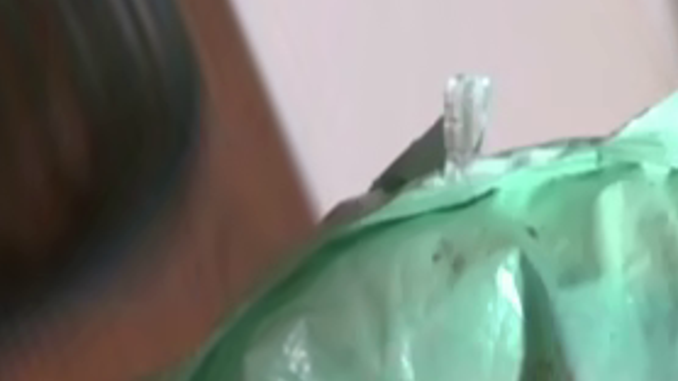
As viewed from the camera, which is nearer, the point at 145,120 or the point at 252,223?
the point at 145,120

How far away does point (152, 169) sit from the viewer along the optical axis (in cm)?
63.2

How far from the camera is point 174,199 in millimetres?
644

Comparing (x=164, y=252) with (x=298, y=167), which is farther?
(x=298, y=167)

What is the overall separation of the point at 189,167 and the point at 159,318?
11.6 centimetres

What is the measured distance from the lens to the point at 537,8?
56.5 centimetres

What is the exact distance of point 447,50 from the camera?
621 millimetres

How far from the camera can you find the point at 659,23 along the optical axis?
20.62 inches

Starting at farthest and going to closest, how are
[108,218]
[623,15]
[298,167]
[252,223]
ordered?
[298,167] → [252,223] → [108,218] → [623,15]

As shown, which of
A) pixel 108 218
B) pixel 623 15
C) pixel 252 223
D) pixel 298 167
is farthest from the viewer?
pixel 298 167

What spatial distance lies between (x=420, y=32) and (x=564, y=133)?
0.140 m

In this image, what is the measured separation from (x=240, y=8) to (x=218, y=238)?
0.654 feet

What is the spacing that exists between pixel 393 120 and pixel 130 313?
0.247 meters

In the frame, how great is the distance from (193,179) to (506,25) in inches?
10.69

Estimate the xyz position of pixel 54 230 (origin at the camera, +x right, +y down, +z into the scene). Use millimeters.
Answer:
(-179, 24, 571)

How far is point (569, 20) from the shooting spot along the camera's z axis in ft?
1.825

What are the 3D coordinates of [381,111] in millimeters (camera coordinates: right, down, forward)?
(38, -68, 681)

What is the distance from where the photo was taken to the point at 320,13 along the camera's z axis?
0.669 meters

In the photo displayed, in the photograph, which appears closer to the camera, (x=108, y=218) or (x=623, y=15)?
(x=623, y=15)

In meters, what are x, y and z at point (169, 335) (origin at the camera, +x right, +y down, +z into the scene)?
(-0.118, 0.104, 0.627)

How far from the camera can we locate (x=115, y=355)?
0.592 metres

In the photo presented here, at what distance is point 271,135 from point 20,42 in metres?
0.226

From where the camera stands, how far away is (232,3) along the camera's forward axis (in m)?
0.712
